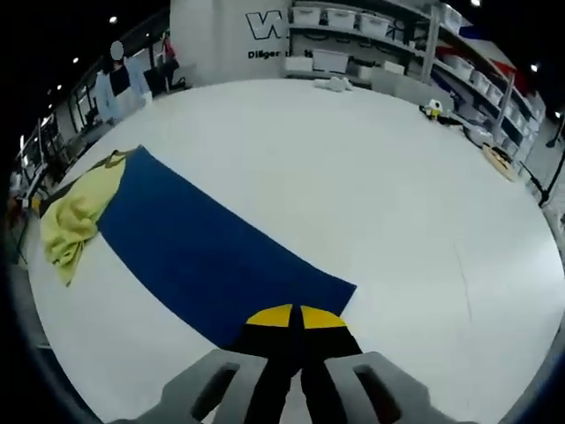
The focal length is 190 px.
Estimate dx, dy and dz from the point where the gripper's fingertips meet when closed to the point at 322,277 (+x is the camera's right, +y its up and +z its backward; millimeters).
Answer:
(11, 13, -6)

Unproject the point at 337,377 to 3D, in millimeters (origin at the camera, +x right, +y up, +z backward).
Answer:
(15, -53, -45)

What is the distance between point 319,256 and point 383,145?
25.7 centimetres

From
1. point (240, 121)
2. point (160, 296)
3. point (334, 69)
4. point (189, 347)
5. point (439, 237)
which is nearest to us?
point (189, 347)

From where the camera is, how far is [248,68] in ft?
6.029

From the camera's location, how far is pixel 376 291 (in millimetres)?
132

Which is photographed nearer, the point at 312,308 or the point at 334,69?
the point at 312,308

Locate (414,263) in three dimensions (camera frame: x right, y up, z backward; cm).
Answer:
(11.4, -4.0, -14.6)

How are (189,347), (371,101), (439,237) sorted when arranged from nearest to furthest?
1. (189,347)
2. (439,237)
3. (371,101)

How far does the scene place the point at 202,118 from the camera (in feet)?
1.190

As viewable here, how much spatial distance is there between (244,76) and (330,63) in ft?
3.919

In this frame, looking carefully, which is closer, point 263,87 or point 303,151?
point 303,151

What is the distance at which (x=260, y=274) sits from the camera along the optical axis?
136 mm

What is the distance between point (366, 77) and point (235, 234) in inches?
84.13

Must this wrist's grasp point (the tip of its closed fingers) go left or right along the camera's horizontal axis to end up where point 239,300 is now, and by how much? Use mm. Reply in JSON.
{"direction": "left", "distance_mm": 49}

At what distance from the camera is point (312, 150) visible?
0.842ft

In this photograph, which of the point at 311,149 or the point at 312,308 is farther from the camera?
the point at 311,149

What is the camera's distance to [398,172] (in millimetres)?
236

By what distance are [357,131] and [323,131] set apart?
0.073m

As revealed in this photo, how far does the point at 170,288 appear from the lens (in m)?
0.123

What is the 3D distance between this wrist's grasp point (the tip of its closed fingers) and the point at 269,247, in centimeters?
5.1

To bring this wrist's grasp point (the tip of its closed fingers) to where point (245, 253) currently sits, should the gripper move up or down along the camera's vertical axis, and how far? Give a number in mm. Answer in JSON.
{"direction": "up", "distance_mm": 28}

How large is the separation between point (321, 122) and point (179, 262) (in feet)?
1.121

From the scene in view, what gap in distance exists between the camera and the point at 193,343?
0.101 m

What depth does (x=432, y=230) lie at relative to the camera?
0.559ft

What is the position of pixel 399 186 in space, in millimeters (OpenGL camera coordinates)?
(141, 45, -215)

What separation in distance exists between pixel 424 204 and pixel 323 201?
0.450ft
